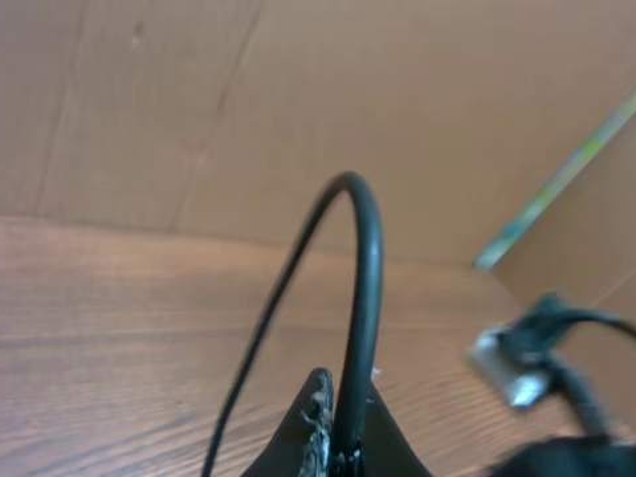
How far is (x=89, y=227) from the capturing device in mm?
514

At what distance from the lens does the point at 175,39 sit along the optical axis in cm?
42.4

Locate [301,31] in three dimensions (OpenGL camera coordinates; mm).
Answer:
(-17, 223, -464)

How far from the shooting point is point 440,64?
55.9cm

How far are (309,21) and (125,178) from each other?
0.267 metres

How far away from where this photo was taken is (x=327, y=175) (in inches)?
24.21

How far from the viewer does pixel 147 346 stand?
1.401 ft

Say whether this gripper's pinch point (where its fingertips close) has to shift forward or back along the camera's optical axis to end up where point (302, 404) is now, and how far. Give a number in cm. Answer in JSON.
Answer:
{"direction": "back", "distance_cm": 2.0}

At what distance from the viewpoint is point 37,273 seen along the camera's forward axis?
433 millimetres

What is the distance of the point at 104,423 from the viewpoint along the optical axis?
1.164 ft

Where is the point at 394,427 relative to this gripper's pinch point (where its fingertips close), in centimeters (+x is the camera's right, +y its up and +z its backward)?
(0.7, 0.4, 2.8)

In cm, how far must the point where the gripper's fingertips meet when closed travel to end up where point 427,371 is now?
54.4

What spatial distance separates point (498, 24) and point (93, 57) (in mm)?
483

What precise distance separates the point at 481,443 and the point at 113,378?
43.8 cm

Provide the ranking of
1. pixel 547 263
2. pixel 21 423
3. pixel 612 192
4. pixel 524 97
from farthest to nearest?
pixel 547 263 > pixel 612 192 > pixel 524 97 > pixel 21 423

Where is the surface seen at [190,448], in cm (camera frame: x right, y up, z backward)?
(-10.7, -17.8, -36.9)

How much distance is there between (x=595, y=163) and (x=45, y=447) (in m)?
0.978

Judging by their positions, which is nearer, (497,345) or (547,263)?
(497,345)

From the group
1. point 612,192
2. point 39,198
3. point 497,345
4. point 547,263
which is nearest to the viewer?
point 497,345

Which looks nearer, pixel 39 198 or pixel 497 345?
pixel 497 345

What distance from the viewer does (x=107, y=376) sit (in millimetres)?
385

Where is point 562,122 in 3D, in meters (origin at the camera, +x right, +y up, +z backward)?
(0.439, 0.209, -0.743)

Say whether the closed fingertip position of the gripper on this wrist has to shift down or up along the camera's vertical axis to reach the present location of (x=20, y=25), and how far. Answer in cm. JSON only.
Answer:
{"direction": "up", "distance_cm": 21.2}

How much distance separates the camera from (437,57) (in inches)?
21.73

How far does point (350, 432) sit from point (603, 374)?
36.62 inches

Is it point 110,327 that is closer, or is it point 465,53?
point 110,327

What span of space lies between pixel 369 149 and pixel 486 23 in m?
0.222
